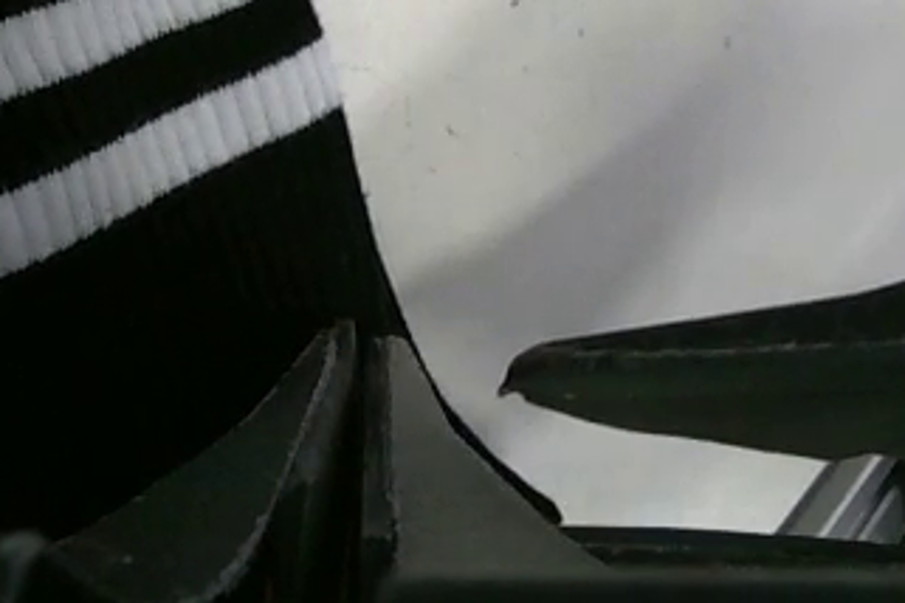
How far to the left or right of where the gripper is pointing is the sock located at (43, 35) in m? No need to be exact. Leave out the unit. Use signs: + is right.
-0.04
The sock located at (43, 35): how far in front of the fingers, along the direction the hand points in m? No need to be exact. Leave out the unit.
0.02
